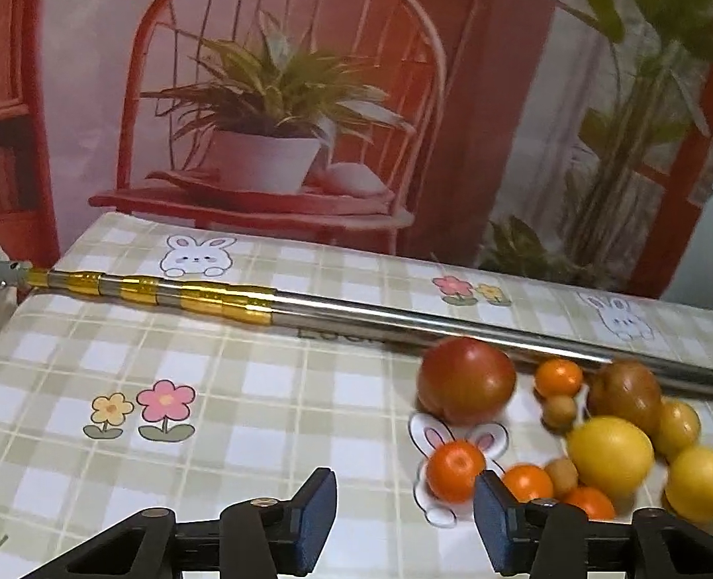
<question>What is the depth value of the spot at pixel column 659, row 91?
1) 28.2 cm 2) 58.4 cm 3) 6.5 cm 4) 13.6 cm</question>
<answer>2</answer>
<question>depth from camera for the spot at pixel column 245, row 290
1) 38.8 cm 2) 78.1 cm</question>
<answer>1</answer>
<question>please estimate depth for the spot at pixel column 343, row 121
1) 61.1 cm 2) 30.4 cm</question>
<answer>1</answer>
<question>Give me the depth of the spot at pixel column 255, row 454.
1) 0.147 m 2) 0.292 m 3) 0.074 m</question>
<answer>2</answer>
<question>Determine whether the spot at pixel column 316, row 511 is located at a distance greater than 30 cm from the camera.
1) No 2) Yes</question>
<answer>1</answer>
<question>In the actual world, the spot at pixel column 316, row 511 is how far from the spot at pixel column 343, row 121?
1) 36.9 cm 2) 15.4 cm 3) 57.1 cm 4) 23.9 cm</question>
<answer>3</answer>
